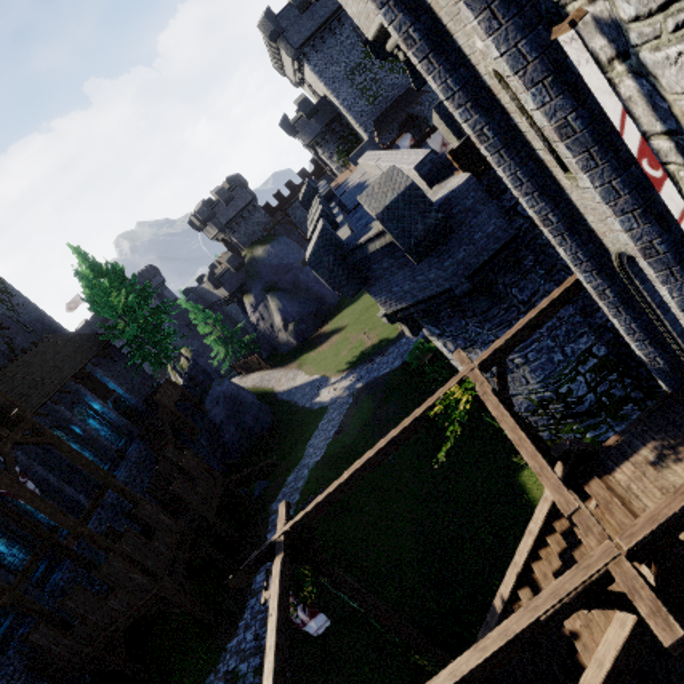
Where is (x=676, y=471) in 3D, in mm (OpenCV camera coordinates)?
(6257, 2402, 9293)

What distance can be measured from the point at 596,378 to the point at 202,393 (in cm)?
3272

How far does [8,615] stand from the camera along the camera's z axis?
23248 mm

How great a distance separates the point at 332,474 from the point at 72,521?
39.6ft

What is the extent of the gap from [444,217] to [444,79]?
5.21 m

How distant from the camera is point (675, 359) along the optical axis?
32.8ft

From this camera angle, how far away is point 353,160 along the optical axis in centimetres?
4536

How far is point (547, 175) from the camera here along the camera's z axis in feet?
28.3

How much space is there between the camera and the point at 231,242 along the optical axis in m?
62.0

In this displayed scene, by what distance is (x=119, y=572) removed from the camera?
20.2 m

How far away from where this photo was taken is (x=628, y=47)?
14.7ft

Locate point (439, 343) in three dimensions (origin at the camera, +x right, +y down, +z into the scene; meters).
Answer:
(3.38, 0.02, 17.32)

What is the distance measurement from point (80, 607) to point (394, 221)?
18.7m

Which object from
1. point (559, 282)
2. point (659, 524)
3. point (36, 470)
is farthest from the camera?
point (36, 470)

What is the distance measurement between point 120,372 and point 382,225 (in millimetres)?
34040

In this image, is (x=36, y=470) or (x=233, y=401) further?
(x=233, y=401)

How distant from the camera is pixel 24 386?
33.3m

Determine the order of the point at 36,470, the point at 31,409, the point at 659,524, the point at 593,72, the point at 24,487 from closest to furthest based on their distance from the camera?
the point at 593,72
the point at 659,524
the point at 24,487
the point at 36,470
the point at 31,409

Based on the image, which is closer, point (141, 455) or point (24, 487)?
point (24, 487)

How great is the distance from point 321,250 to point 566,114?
1036 centimetres

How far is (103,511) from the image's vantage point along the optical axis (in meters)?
30.0

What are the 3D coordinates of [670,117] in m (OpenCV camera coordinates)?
(3.28, -2.24, 4.75)

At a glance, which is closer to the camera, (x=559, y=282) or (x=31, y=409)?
(x=559, y=282)
